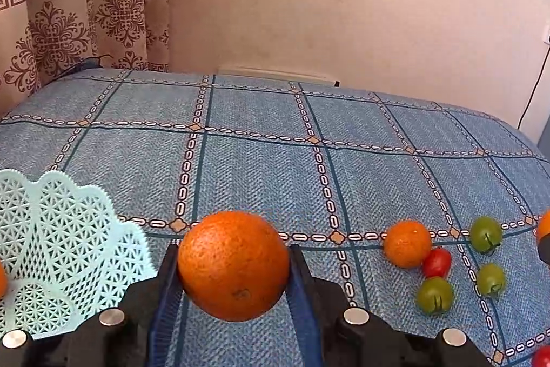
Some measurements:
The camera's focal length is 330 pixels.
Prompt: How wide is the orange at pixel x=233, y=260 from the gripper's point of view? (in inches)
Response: 1.4 inches

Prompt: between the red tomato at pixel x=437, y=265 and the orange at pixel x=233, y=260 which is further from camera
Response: The red tomato

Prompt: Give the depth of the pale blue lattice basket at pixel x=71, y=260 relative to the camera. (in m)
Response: 0.201 meters

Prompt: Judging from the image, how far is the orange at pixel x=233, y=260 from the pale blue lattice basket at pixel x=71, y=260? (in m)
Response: 0.154 meters

